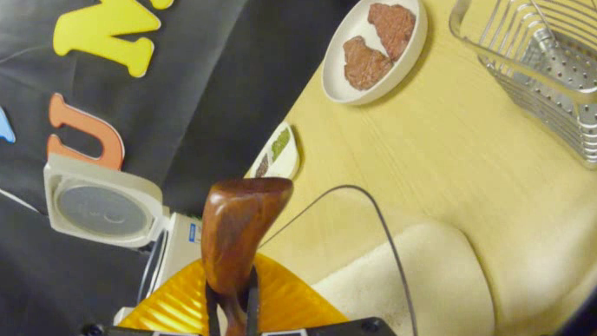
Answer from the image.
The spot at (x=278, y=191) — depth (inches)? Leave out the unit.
3.8
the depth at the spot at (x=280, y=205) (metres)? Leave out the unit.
0.097
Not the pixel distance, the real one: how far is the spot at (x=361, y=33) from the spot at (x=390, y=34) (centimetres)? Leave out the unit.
8.7
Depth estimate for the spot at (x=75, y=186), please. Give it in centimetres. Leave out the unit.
34.1
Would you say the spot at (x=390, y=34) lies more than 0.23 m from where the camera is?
yes
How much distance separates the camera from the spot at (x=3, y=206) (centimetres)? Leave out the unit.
61.8
